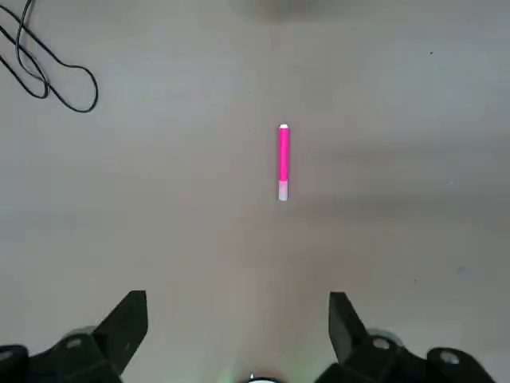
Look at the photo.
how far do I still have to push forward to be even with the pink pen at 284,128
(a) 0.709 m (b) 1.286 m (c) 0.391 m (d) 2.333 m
(c)
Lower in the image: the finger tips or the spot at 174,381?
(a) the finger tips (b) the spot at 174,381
(b)
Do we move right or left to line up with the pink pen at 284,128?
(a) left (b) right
(b)
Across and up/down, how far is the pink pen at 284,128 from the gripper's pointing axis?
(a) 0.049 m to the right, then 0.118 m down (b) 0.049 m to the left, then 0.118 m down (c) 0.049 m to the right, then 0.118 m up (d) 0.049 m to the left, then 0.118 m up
(c)
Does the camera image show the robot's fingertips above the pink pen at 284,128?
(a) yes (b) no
(b)
